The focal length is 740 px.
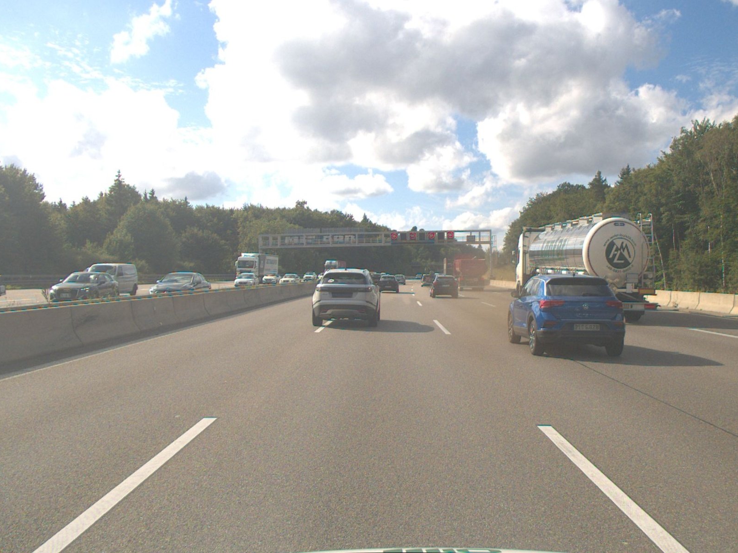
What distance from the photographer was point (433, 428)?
7.46 meters

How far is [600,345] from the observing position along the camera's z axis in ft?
42.2

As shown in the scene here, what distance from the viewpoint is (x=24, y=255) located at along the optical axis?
73386mm

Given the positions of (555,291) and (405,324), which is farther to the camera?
(405,324)

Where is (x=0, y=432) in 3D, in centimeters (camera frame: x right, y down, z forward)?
(-347, 141, 720)

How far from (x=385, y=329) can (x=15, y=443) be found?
1449cm

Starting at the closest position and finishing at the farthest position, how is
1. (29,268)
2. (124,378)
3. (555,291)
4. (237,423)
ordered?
(237,423) → (124,378) → (555,291) → (29,268)

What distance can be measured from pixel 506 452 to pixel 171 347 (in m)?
10.5

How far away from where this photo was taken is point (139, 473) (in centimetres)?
572

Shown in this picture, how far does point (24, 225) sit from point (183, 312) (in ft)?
189

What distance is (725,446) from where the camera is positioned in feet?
21.8

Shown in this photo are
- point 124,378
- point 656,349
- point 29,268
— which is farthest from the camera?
point 29,268

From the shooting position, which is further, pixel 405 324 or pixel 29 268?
pixel 29 268

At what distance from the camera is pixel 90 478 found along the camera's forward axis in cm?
573

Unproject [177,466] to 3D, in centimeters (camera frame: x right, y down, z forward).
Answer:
(-150, 143, 594)

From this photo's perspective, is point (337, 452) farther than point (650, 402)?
No

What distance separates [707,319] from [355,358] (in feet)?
57.2

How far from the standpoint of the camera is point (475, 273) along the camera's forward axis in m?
71.8

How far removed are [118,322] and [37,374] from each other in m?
6.46

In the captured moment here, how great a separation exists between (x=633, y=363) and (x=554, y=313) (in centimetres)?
167

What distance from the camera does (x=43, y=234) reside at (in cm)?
7729

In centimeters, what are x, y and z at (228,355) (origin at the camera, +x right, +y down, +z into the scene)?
(-265, 140, 1413)

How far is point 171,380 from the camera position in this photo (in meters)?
10.7
